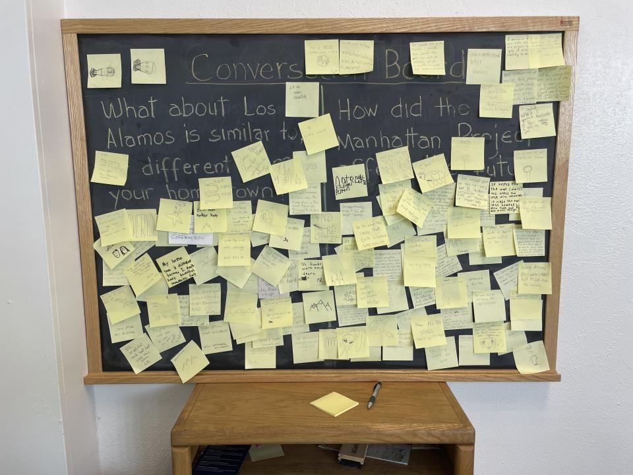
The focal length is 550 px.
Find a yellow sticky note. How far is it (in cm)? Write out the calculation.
Location: (334, 404)
Opposite edges: (310, 403), (357, 404)
Apparent size = √((357 - 310)² + (404 - 403)²) = 47 px
Physical size ≈ 10.6 cm
Distance from the camera = focal length · physical size / apparent size = 550 · 10.6 / 47 = 124.0 cm
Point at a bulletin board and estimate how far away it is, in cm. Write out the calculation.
Location: (256, 115)
Opposite edges: (74, 151), (568, 147)
Apparent size = √((568 - 74)² + (151 - 147)²) = 494 px
Physical size ≈ 113.6 cm
Distance from the camera = focal length · physical size / apparent size = 550 · 113.6 / 494 = 126.5 cm
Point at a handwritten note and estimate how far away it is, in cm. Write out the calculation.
Location: (189, 361)
Opposite edges: (180, 379), (198, 346)
Apparent size = √((198 - 180)² + (379 - 346)²) = 38 px
Physical size ≈ 9.0 cm
Distance from the camera = focal length · physical size / apparent size = 550 · 9.0 / 38 = 130.3 cm
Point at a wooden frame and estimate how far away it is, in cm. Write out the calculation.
Location: (306, 28)
Opposite edges: (77, 175), (568, 167)
Apparent size = √((568 - 77)² + (175 - 167)²) = 491 px
Physical size ≈ 112.6 cm
Distance from the camera = focal length · physical size / apparent size = 550 · 112.6 / 491 = 126.1 cm
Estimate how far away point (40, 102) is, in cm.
116.7
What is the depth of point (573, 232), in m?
1.32
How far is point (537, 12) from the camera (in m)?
1.25
